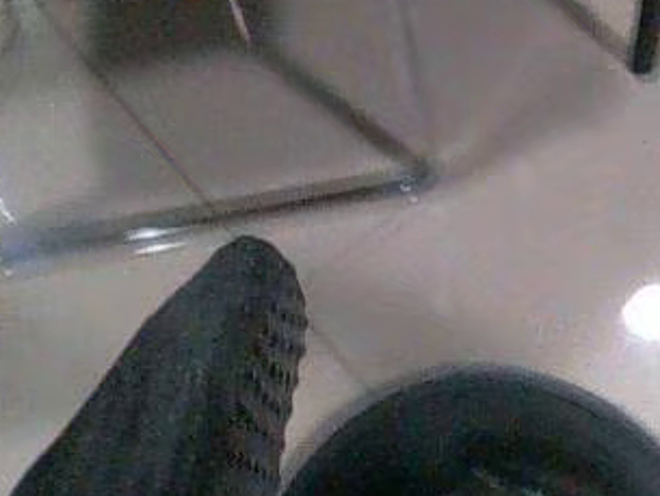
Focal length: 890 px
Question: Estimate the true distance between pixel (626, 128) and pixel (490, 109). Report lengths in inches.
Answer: They're about 5.0 inches apart.

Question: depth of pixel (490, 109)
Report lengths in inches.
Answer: Depth: 32.3 inches.

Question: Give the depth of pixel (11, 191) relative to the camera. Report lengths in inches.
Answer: I'd say 33.9 inches.

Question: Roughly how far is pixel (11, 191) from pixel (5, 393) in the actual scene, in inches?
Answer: About 7.8 inches.

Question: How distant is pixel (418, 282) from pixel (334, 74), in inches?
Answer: roughly 9.2 inches

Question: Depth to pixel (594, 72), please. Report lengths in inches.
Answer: Depth: 32.3 inches.

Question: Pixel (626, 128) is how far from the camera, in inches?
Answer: It's about 31.2 inches away.

